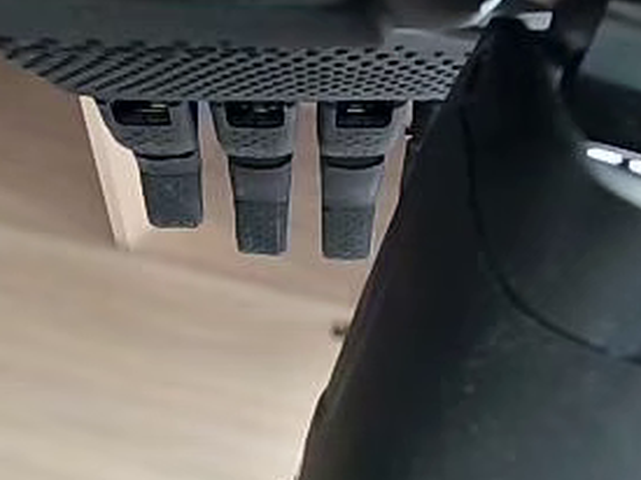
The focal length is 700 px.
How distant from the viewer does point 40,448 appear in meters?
0.562

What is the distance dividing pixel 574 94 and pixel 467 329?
0.022 m

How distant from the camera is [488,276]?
6.0 cm

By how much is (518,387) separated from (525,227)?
1.5 cm

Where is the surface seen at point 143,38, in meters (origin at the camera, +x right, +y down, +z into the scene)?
(-0.017, -0.020, 0.069)

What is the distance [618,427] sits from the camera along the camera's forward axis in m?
0.061

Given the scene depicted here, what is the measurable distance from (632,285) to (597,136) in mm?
12

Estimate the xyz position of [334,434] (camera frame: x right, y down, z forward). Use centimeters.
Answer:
(0.2, 2.2, 7.9)

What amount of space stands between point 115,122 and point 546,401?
0.102 m

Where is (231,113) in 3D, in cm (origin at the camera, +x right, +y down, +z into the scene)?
(-1.7, -2.4, 13.5)

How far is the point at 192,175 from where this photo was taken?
0.162 m

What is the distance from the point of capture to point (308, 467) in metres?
0.085

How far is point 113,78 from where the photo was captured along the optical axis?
3.74 inches

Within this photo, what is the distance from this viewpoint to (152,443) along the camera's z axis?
0.560 m

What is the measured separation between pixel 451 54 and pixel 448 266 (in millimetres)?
38

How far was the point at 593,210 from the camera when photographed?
5.4cm

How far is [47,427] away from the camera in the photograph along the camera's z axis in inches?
22.51
